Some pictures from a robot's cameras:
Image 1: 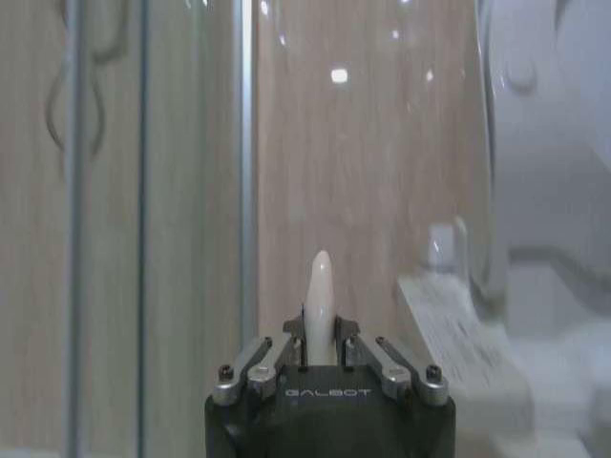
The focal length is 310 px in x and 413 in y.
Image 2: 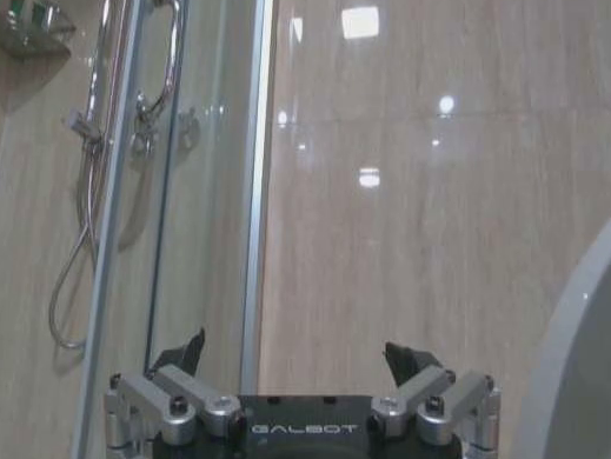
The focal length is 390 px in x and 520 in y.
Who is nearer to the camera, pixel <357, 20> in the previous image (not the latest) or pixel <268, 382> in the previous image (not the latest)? pixel <268, 382> in the previous image (not the latest)
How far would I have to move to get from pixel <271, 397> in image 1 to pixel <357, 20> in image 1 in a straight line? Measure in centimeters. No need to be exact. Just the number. 76
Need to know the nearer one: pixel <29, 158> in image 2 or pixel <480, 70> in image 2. pixel <480, 70> in image 2
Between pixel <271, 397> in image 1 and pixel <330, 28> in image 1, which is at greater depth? pixel <330, 28> in image 1
